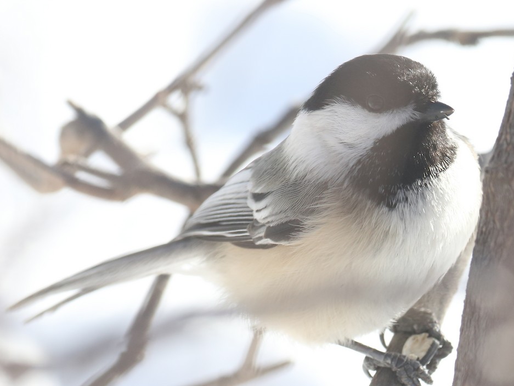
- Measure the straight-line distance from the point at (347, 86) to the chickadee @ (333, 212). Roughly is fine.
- 0.03 metres
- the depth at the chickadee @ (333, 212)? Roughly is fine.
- 0.23 metres
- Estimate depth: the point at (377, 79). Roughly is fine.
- 0.22 metres
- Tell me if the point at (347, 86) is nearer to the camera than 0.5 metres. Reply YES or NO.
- YES
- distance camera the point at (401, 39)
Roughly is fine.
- 0.29 metres
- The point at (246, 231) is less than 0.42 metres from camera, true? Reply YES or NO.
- YES
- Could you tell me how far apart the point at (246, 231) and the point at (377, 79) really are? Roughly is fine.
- 0.06 metres
